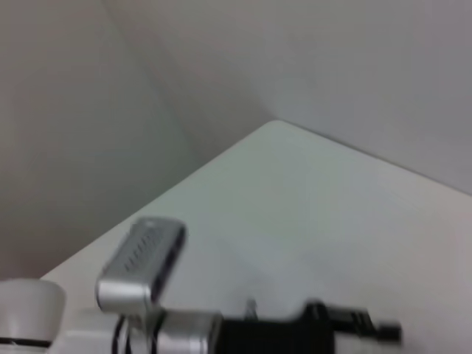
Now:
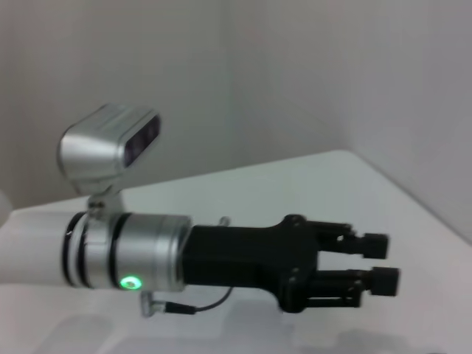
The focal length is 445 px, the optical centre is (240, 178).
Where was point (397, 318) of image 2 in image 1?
[343, 242]
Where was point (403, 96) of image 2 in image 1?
[289, 69]
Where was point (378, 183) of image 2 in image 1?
[303, 140]
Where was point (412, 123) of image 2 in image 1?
[304, 87]
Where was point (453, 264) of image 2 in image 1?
[372, 183]
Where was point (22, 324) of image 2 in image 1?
out of view
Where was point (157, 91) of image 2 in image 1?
[99, 131]
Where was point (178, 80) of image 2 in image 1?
[113, 114]
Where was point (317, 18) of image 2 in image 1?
[201, 25]
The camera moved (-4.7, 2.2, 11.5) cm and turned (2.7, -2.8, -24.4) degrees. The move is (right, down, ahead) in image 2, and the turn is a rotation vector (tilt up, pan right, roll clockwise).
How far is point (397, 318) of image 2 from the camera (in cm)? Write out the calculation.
Match in image 1: (343, 242)
Lens distortion: small
With the camera's turn undone = (343, 242) rotated by (-2.7, 2.8, 24.4) degrees = (326, 306)
Disparity in x = 326 - 397 = -71 px
Pixels from centre = 326 - 240 = 86 px
Depth = (focal length * move right - pixels from centre * move ahead) / disparity = (445 * (-4.7) - 86 * 11.5) / (-71) = (-2091.5 - 989) / (-71) = -3080.5 / (-71) = 43.4 cm
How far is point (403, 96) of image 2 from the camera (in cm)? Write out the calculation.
Match in image 1: (289, 69)
Lens distortion: small
With the camera's turn undone = (289, 69) rotated by (-2.7, 2.8, 24.4) degrees = (346, 124)
Disparity in x = 346 - 403 = -57 px
Pixels from centre = 346 - 240 = 106 px
Depth = (focal length * move right - pixels from centre * move ahead) / disparity = (445 * (-4.7) - 106 * 11.5) / (-57) = (-2091.5 - 1219) / (-57) = -3310.5 / (-57) = 58.1 cm
